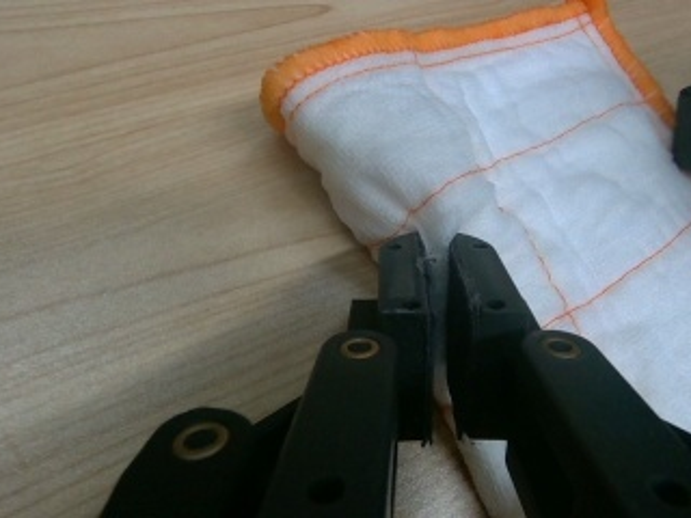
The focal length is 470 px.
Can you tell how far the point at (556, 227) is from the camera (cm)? about 11.1 centimetres
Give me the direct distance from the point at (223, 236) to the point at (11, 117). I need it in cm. about 5.4 centimetres
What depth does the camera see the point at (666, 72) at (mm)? about 180 millimetres
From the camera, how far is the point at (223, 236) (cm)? about 11.2 centimetres
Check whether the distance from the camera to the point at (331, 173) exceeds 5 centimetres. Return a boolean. true
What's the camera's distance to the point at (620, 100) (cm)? about 15.2 centimetres
